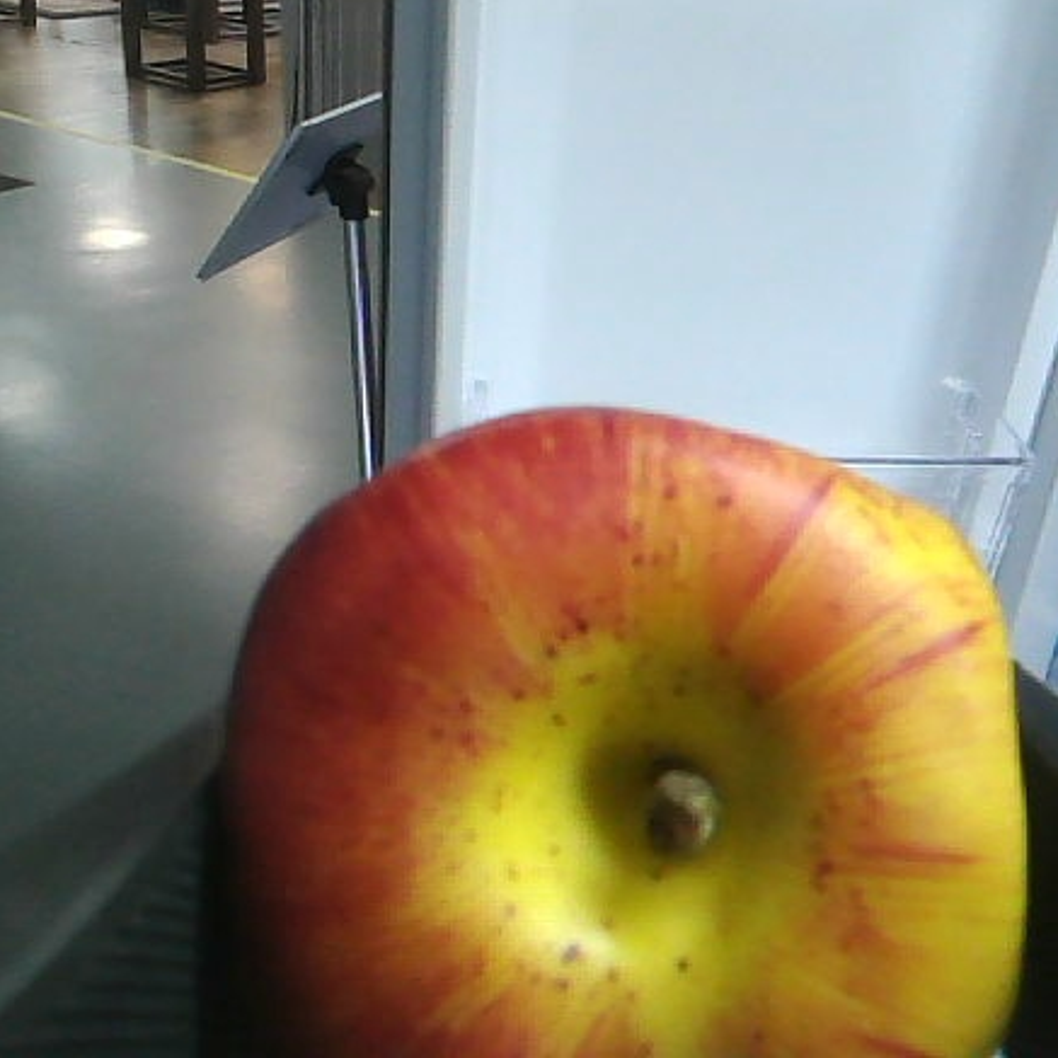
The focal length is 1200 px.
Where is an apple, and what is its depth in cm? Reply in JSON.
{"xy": [633, 744], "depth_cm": 9.0}
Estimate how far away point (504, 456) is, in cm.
9.3
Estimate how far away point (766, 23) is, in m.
0.546
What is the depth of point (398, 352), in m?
0.584
